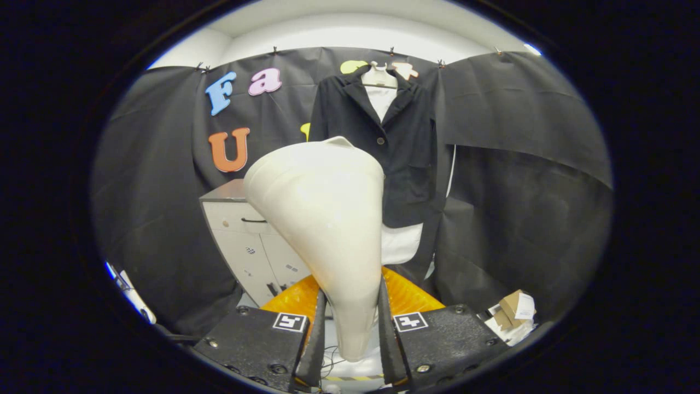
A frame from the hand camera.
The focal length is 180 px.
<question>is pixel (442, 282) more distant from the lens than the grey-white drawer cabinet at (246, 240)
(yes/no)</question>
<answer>Yes</answer>
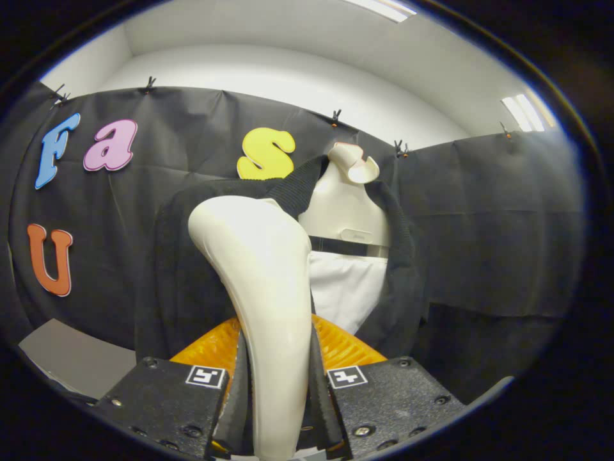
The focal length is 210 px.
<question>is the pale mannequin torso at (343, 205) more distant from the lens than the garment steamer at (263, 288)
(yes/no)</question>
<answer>Yes</answer>
